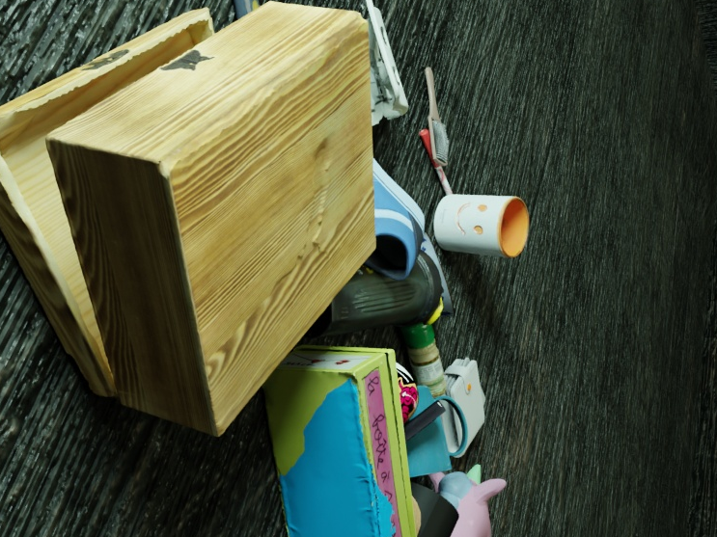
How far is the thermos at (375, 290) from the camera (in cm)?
97.9
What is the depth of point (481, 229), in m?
1.173
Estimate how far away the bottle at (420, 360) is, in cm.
114.0
